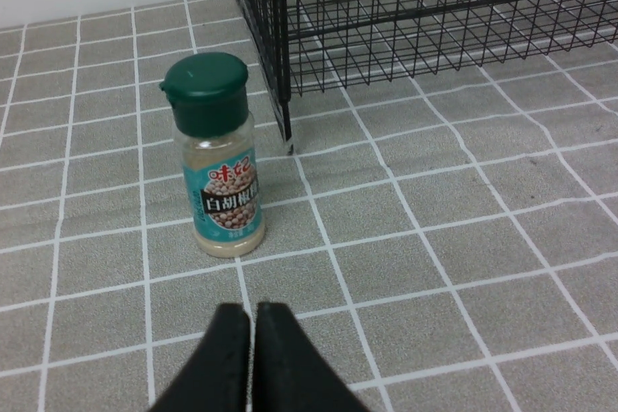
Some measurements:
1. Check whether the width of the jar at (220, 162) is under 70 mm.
yes
